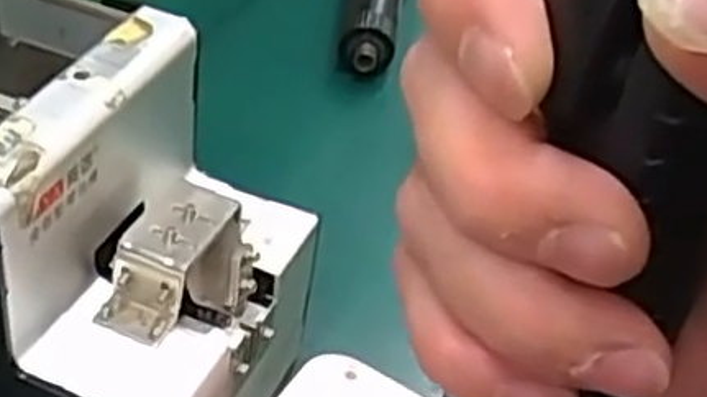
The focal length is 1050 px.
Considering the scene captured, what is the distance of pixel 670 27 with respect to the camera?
0.134 meters

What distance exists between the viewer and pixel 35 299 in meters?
0.336

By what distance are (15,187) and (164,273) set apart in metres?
0.064

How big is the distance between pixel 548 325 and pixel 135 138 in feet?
0.820

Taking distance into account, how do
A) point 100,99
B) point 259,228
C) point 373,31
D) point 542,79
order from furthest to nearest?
point 373,31, point 259,228, point 100,99, point 542,79

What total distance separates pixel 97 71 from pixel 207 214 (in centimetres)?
6.1

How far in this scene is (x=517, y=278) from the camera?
171 mm

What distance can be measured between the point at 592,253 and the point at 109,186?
250 mm

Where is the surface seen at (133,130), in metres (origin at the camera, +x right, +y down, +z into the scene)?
(-0.082, -0.026, 0.389)

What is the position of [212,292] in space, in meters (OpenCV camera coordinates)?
(-0.050, 0.033, 0.367)

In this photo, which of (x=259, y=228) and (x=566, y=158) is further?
(x=259, y=228)

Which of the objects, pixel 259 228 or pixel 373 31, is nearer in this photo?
pixel 259 228

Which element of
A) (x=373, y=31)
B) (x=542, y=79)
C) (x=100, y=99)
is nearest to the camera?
(x=542, y=79)

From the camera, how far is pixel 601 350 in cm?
17.1

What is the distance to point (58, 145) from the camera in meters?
0.312

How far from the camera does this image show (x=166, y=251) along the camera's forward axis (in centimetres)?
34.1

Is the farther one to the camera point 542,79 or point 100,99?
point 100,99

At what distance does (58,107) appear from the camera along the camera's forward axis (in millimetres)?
324

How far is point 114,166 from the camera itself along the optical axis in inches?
15.14

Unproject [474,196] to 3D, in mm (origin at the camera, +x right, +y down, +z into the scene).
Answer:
(18, 0, 165)

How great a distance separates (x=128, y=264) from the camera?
1.126 feet

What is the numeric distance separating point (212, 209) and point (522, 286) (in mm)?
204

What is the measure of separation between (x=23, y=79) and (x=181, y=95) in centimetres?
7.1
